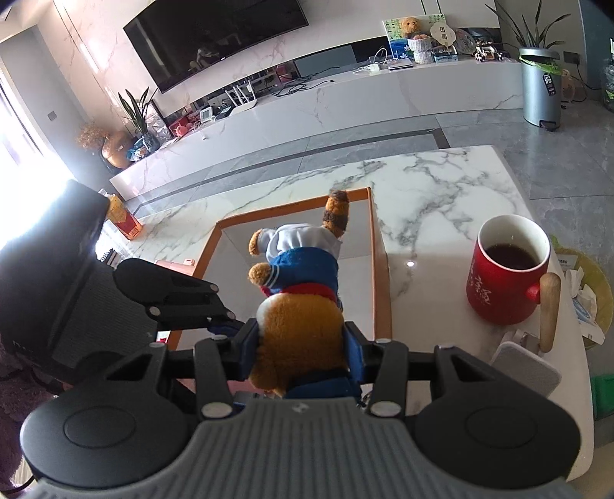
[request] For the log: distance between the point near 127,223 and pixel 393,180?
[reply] about 0.722 m
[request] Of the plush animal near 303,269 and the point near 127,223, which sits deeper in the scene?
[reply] the point near 127,223
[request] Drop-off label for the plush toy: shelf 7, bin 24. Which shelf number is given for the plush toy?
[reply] The plush toy should go on shelf 7.
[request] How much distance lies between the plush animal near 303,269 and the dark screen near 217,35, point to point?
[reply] about 1.923 m
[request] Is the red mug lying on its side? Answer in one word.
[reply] No
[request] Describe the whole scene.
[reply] A black gripper holds a brown plush toy dressed in blue over an open box on a marble-topped table. A red mug with a dark drink in it stands to the right. Behind the table are a grey tiled floor, a long ledge with various items on it, and a dark screen on the wall.
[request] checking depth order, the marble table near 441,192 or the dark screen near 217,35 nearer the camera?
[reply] the marble table
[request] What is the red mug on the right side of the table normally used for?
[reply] It is normally used for drinking hot drinks such as coffee or tea.
